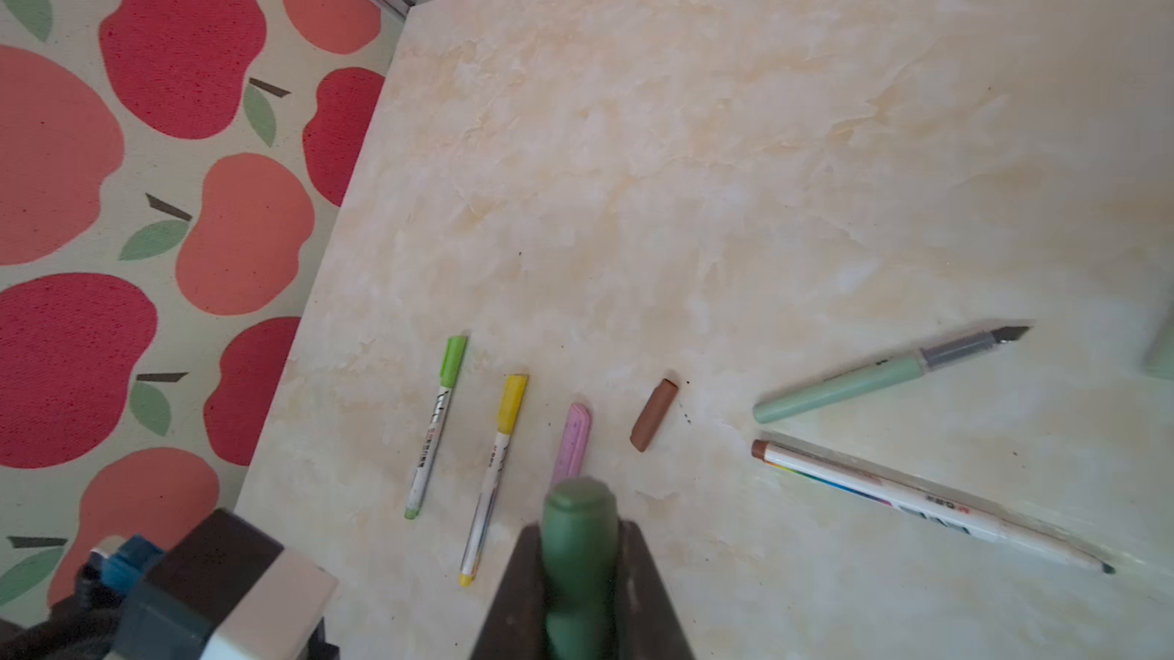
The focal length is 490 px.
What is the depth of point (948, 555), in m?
0.211
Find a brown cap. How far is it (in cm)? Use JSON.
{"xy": [655, 409], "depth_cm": 29.6}
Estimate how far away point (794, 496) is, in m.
0.250
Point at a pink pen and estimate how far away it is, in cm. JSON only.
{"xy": [577, 425], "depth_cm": 32.3}
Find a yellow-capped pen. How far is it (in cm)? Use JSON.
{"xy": [518, 382], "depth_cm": 36.6}
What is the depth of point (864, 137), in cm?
27.7
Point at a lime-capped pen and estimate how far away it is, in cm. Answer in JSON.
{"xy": [459, 339], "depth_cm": 41.8}
